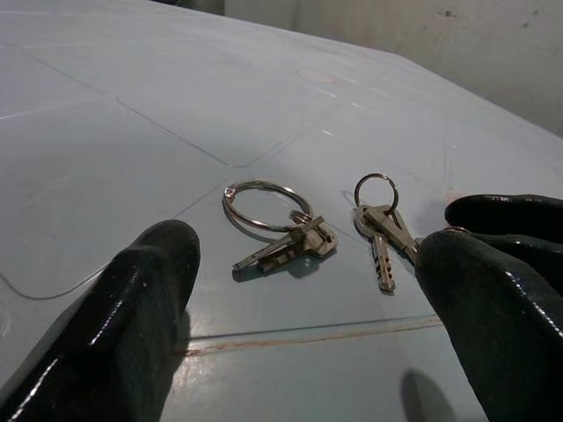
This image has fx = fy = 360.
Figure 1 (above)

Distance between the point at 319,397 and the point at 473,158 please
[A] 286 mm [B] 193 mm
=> A
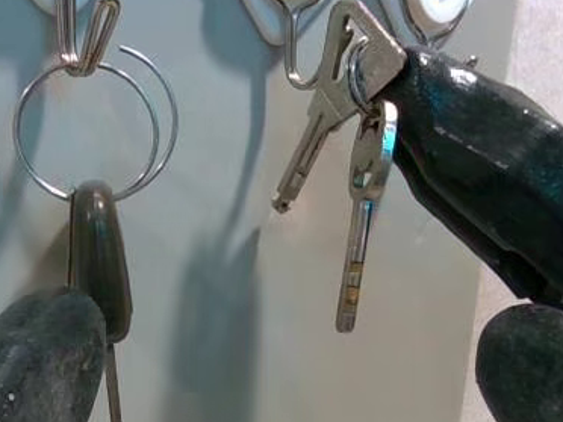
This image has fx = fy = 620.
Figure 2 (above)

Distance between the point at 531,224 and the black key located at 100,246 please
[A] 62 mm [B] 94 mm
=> B
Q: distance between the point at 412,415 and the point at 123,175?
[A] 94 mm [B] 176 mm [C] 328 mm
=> B
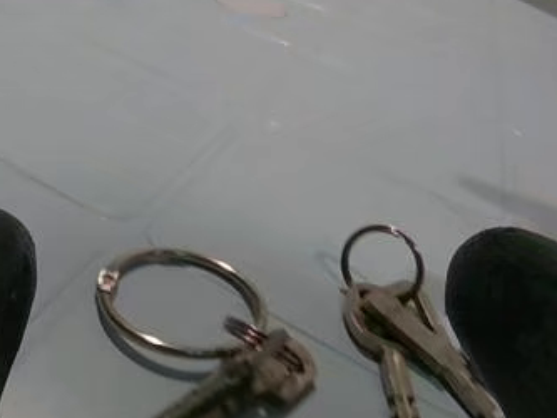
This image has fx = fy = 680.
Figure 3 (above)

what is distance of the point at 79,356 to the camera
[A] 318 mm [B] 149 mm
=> B
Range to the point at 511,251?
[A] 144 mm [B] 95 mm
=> B
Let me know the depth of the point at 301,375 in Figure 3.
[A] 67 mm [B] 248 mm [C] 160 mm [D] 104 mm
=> C
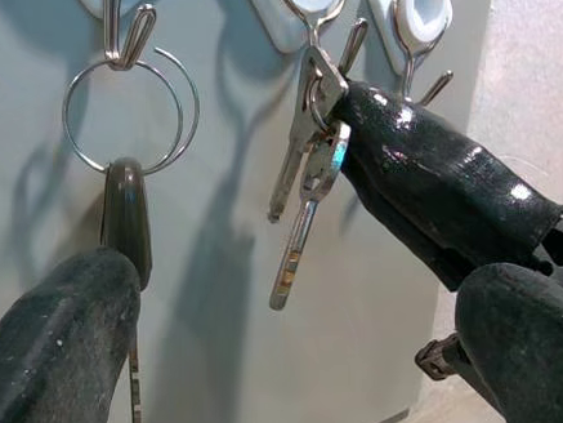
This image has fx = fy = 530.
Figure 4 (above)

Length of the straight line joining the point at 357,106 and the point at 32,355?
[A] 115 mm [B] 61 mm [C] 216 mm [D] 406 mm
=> A
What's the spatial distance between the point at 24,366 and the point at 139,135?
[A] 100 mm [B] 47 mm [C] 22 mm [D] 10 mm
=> A
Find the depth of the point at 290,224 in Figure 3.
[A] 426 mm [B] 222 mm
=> B
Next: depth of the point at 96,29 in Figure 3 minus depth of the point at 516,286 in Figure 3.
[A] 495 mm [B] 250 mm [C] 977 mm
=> B
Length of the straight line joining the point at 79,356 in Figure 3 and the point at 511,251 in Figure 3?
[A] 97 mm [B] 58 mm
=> A
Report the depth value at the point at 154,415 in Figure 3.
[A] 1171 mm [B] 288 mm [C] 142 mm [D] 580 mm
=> C
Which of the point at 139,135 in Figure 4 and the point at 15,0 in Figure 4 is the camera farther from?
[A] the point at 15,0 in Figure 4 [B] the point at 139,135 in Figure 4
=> B
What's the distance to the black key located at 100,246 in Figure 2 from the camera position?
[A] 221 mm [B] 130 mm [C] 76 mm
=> B
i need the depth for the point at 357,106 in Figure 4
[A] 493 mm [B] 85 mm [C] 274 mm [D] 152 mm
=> D
